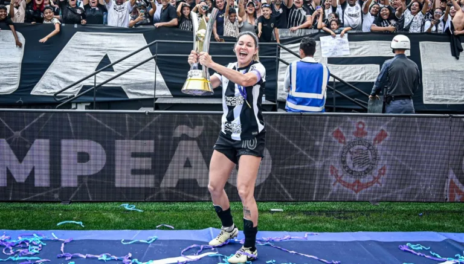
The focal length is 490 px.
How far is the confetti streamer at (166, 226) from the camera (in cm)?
621.5
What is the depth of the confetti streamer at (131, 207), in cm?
706.6
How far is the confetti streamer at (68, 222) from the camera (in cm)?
622.7
